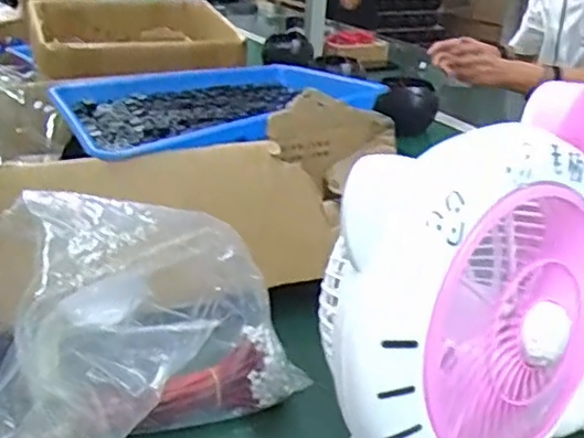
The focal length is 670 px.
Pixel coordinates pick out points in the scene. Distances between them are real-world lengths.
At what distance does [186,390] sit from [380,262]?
21.5 centimetres

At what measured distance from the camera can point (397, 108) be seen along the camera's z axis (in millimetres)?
1155

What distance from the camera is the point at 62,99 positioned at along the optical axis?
27.80 inches

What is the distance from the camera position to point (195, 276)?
1.522 ft

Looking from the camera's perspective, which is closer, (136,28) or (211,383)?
(211,383)

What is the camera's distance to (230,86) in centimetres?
82.3

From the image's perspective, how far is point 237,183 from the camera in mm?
630

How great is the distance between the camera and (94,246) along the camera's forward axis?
0.396m

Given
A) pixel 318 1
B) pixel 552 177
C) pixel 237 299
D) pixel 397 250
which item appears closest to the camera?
pixel 397 250

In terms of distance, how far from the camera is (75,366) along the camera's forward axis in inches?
18.22

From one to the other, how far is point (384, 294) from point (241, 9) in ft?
6.599

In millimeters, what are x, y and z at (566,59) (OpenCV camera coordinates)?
(616, -359, 1527)

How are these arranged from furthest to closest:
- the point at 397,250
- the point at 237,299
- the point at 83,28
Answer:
the point at 83,28, the point at 237,299, the point at 397,250

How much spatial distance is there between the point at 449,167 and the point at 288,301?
31.3cm

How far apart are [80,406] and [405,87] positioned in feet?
2.845

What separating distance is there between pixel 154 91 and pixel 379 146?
0.907 ft

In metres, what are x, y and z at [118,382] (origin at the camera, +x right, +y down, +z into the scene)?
(-0.122, 0.115, 0.469)

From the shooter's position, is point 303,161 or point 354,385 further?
point 303,161

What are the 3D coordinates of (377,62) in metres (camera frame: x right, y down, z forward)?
(0.202, -0.372, 1.611)

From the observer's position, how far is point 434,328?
1.251 feet

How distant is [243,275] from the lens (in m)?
0.467

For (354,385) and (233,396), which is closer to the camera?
(354,385)

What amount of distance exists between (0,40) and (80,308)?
89.4 centimetres
